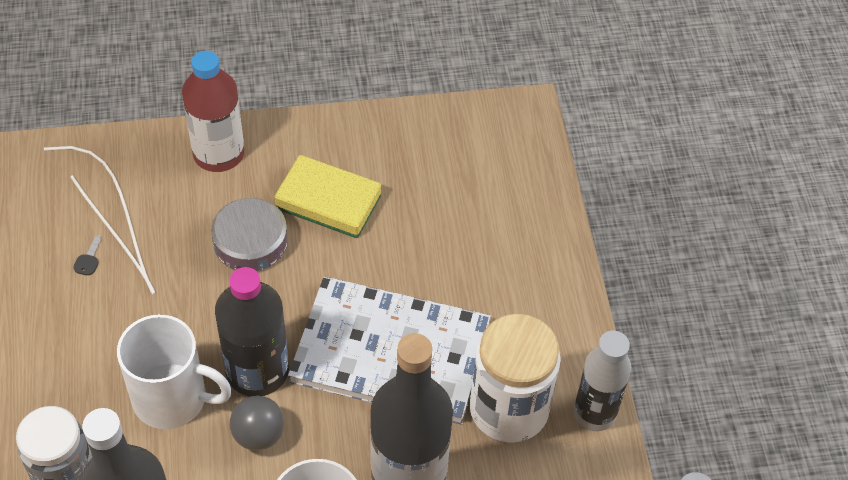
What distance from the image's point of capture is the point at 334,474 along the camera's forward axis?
1.38 metres

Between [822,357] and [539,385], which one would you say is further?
[822,357]

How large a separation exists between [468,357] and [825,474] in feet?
2.84

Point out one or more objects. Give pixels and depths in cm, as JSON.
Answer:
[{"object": "mug", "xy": [161, 358], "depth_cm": 150.7}]

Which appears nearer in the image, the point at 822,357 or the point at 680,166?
the point at 822,357

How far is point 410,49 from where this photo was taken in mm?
2602

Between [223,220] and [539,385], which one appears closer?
[539,385]

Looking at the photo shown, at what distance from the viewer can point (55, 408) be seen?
1.37 m

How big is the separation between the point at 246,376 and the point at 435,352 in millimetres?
207

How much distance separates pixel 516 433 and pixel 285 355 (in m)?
0.26

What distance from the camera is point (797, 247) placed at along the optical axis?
7.793ft

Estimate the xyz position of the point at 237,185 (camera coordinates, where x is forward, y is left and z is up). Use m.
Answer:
(1.663, 0.221, 0.065)

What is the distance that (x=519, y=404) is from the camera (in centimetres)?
140.7

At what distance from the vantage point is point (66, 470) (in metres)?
1.37

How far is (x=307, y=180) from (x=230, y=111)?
121 mm

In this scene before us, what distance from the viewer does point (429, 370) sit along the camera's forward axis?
4.000 ft

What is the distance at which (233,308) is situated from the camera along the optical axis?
1393 mm

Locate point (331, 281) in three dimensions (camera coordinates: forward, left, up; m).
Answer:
(1.573, 0.104, -0.046)
